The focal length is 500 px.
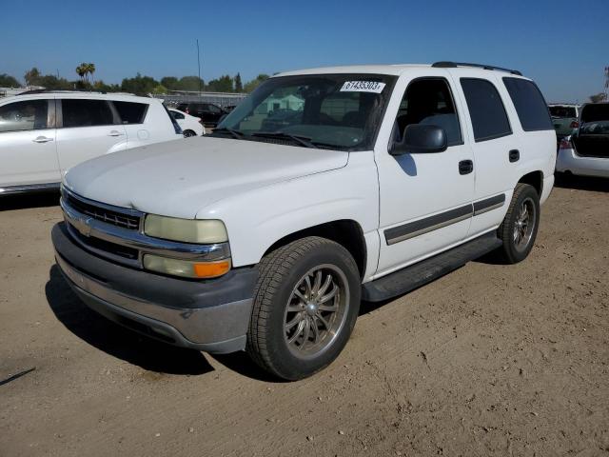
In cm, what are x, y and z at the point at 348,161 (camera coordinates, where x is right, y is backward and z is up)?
(27, -308, 41)

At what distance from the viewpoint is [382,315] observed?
397cm

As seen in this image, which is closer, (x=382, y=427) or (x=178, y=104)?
(x=382, y=427)

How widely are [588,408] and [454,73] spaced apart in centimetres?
261

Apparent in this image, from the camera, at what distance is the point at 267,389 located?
2.95 meters

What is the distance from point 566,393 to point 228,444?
1949 millimetres

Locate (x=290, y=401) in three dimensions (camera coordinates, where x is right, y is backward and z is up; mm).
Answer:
(-78, -2846, -976)

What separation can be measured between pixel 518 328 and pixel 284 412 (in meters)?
2.00

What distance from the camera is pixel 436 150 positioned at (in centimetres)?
333

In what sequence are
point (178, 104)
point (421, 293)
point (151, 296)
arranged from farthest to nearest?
point (178, 104) > point (421, 293) > point (151, 296)

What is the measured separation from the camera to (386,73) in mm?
3596

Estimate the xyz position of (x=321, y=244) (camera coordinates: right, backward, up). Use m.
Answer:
(0.10, -2.88, -0.09)

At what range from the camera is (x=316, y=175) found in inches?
114

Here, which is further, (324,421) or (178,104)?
(178,104)

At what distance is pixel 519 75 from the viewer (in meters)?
5.15

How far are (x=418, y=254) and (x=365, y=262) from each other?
2.11 feet

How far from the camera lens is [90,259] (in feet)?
9.25

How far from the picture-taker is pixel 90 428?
258 cm

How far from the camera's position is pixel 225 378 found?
3066 mm

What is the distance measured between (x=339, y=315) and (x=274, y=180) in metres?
0.99

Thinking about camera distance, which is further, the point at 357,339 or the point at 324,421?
the point at 357,339

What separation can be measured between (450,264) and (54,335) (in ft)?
9.73

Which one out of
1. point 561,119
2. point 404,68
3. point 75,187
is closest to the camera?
point 75,187
